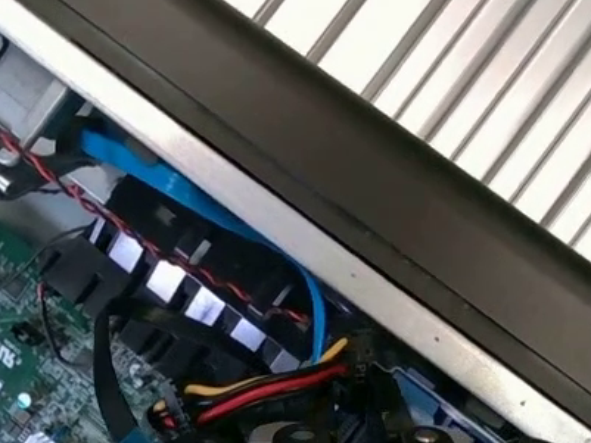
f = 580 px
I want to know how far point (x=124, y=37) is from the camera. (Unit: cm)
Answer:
17.0 centimetres
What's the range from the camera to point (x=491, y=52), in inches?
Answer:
13.2 inches
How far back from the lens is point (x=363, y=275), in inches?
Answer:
6.2 inches
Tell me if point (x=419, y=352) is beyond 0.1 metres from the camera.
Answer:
yep
